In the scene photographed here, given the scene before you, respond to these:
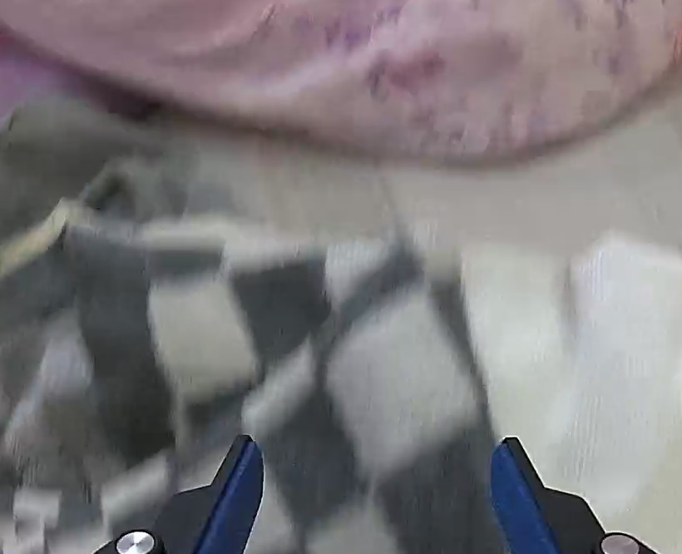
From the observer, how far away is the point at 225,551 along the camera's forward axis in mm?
80

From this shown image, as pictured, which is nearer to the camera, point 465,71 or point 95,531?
point 95,531

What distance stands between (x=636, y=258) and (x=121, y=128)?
350mm

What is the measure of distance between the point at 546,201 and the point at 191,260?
0.184 metres

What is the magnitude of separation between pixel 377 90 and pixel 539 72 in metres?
0.092

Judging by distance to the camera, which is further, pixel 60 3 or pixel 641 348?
pixel 60 3

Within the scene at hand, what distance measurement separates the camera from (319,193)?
0.996ft

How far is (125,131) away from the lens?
0.349 meters

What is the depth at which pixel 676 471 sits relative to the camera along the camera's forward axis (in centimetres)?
16.7

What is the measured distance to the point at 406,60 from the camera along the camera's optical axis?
26.6 cm

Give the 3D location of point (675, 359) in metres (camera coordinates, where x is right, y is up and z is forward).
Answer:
(0.146, -0.034, 0.186)

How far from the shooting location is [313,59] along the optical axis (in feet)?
0.941

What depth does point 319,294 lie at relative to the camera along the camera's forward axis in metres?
0.212

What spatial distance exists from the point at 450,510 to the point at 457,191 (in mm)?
175

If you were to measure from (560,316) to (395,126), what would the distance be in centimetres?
14.2

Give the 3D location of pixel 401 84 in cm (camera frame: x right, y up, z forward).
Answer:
(3.3, 11.0, 27.3)

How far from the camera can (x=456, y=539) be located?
0.497 ft

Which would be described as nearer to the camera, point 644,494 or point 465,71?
point 644,494

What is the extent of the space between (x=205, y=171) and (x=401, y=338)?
20.3 centimetres

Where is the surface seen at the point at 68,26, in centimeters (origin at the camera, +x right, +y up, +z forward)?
(-20.7, 19.3, 31.2)

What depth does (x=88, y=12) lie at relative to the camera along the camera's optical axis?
30.6 centimetres
